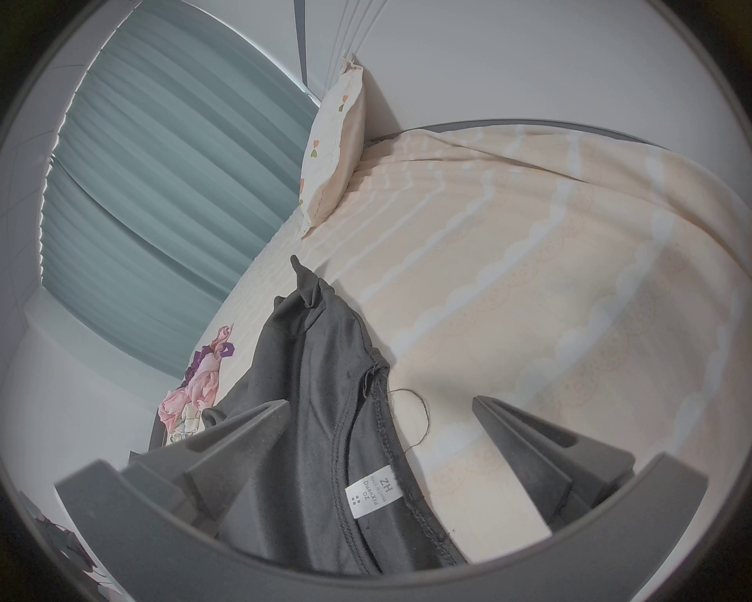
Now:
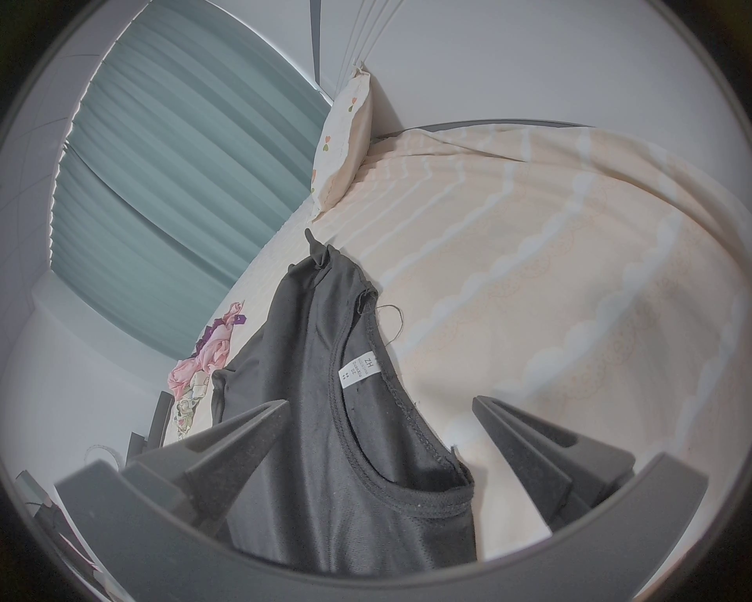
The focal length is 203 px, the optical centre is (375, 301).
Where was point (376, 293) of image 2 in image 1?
[387, 368]
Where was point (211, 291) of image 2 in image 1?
[203, 305]
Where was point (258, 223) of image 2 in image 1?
[249, 234]
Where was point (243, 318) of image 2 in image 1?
[231, 347]
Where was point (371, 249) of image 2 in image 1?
[374, 288]
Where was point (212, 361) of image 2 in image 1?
[201, 396]
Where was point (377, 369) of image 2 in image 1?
[397, 494]
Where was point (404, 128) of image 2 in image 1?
[403, 129]
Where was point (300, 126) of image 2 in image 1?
[289, 131]
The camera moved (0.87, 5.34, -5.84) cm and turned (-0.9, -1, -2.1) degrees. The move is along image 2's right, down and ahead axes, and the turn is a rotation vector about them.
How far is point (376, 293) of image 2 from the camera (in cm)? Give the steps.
In image 1: (387, 368)
Lens distortion: small
Without the rotation = (387, 368) rotated by (0.9, 1, 2.1) degrees = (388, 365)
Disparity in y = 365 − 293 = 72 px
Pixels from centre = 365 − 301 = 64 px
Depth = (focal length × move down − pixels from centre × move ahead) ÷ disparity = (203 × 5.34 − 64 × (-5.84)) ÷ 72 = (1084.02 − (-373.76)) ÷ 72 = 1457.78 ÷ 72 = 20.2 cm
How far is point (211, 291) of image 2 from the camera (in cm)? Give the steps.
In image 1: (203, 305)
Lens distortion: too large to triangulate
Depth by eye ≈ 156.9 cm
